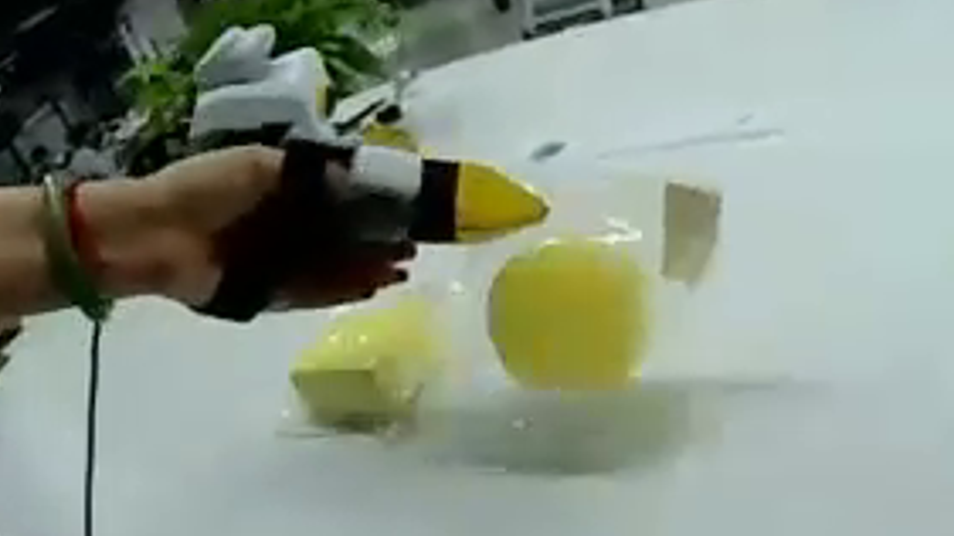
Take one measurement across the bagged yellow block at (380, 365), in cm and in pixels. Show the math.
Actual size ≈ 10.4 cm
Opposite edges: (299, 392), (444, 344)
Size in pixels = √((444 − 299)² + (392 − 344)²) = 153 px
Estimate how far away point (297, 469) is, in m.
0.442
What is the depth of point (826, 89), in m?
0.629
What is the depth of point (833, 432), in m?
0.309
